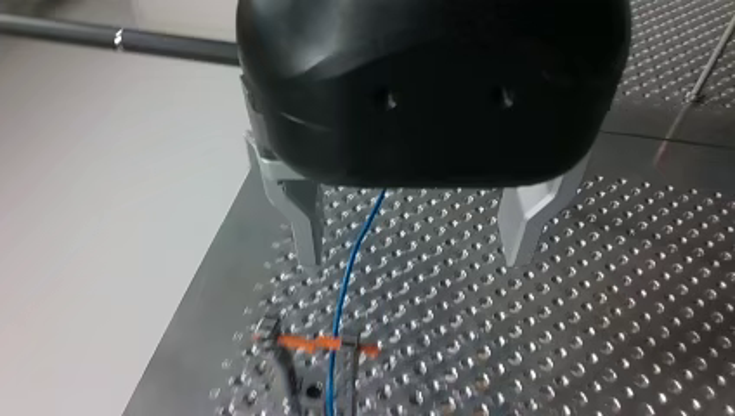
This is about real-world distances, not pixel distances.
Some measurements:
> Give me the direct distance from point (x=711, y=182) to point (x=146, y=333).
Approximately 47.9cm
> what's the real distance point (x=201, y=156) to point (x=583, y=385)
Approximately 36.5cm
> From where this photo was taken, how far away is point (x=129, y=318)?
Approximately 36.6cm
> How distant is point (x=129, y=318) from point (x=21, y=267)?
Approximately 10.3cm
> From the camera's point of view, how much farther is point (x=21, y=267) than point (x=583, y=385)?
Approximately 5.9cm
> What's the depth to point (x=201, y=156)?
Approximately 48.4cm
